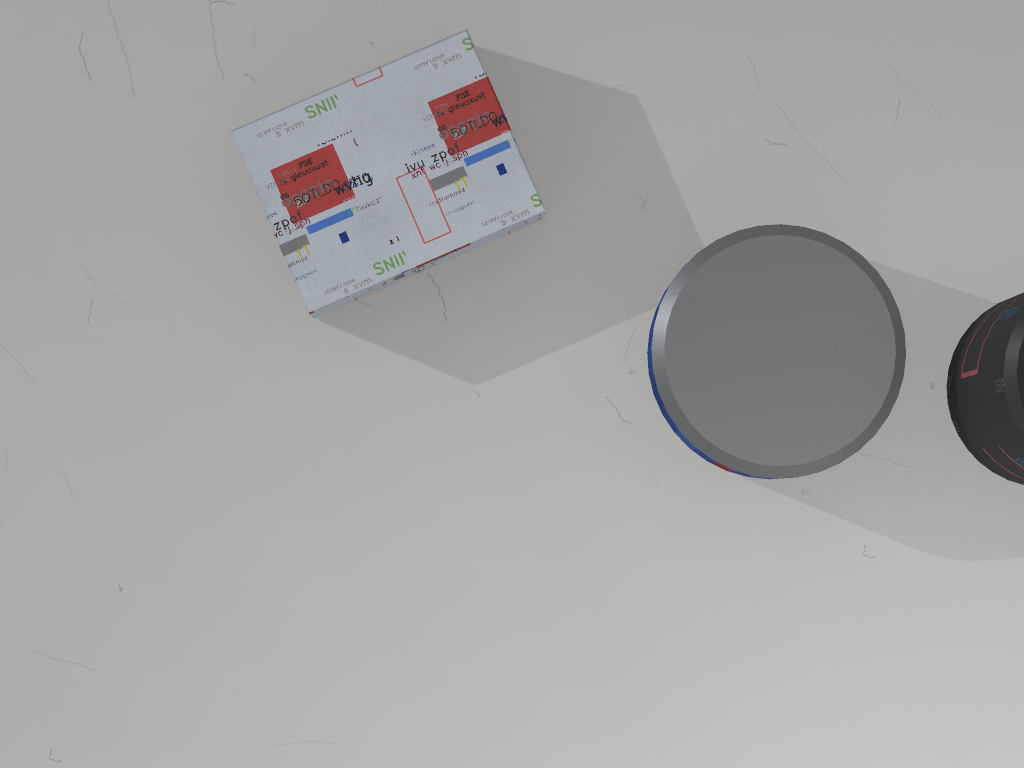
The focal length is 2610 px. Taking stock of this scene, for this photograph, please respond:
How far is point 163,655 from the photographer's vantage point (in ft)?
2.941

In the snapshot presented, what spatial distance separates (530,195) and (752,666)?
0.587 ft

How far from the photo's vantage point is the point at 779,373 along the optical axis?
2.840 ft

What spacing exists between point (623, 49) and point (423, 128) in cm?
8.1

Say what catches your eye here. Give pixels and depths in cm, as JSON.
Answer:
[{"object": "box", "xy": [389, 174], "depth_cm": 87.4}]

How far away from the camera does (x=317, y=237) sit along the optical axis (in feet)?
2.865

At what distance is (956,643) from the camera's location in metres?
0.897

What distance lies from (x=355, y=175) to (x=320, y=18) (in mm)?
67

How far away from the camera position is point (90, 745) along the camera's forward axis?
0.895 m

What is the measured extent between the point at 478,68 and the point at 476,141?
0.025m

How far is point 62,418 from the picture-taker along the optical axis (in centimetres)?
90.0

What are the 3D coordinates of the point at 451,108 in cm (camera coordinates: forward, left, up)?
(87.5, 2.0, 9.2)

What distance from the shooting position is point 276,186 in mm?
874

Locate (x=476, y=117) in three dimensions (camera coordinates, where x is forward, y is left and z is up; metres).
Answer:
(0.875, 0.012, 0.089)

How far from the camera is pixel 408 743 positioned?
2.936 feet
